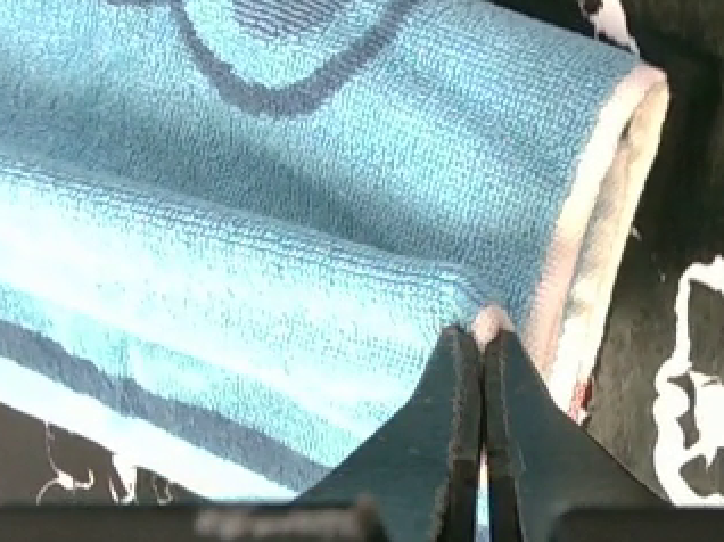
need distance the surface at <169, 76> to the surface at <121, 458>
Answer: 0.133 m
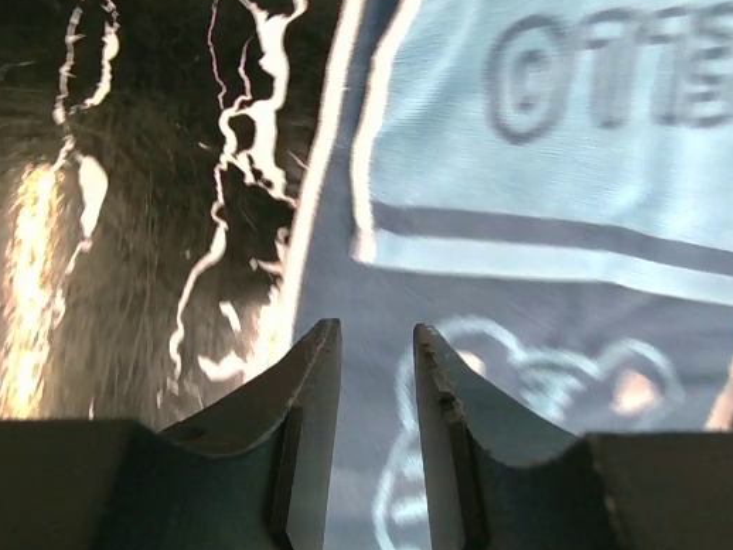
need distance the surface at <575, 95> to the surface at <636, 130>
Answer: 0.035 m
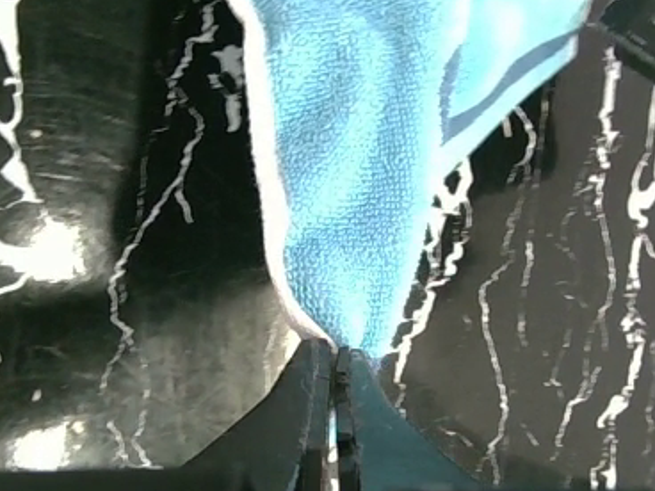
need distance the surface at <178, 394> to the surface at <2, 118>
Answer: 0.094 m
